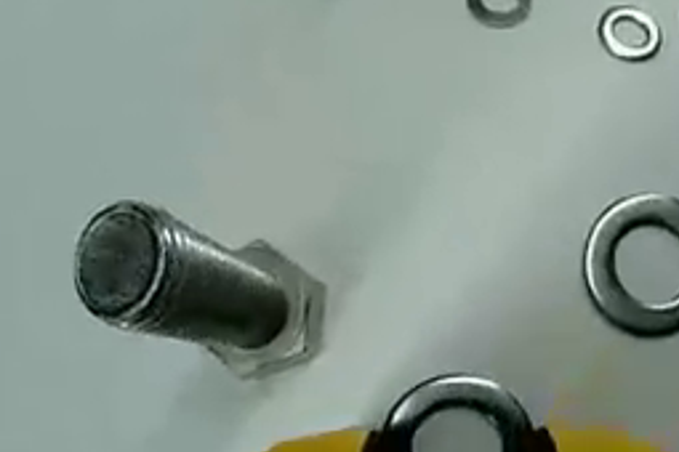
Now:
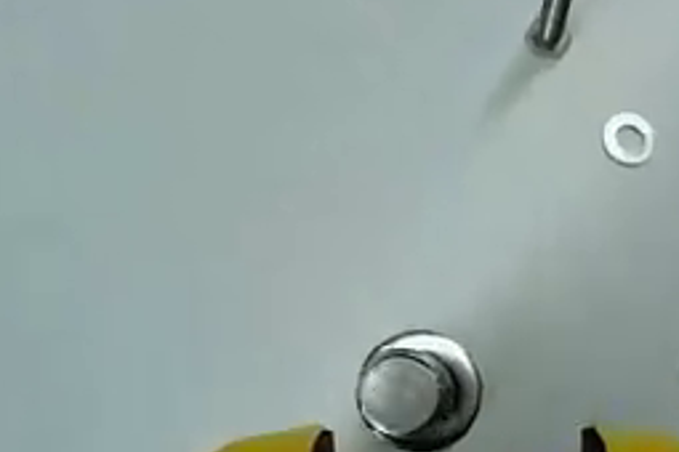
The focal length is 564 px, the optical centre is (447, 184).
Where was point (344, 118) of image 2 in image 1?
[184, 10]
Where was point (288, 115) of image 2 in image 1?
[132, 15]
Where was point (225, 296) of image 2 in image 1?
[54, 205]
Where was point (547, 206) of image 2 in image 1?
[395, 76]
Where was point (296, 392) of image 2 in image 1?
hidden
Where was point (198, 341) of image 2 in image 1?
[28, 256]
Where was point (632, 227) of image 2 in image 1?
[503, 95]
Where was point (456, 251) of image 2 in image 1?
[285, 133]
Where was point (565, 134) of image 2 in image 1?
out of view
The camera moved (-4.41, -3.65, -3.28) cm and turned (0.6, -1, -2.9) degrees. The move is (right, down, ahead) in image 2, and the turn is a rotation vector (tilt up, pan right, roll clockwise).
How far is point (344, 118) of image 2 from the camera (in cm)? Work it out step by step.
In image 1: (184, 10)
Lens distortion: too large to triangulate
Estimated depth ≈ 20.1 cm
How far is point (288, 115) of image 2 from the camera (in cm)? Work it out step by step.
In image 1: (132, 15)
Lens distortion: too large to triangulate
Estimated depth ≈ 20.2 cm
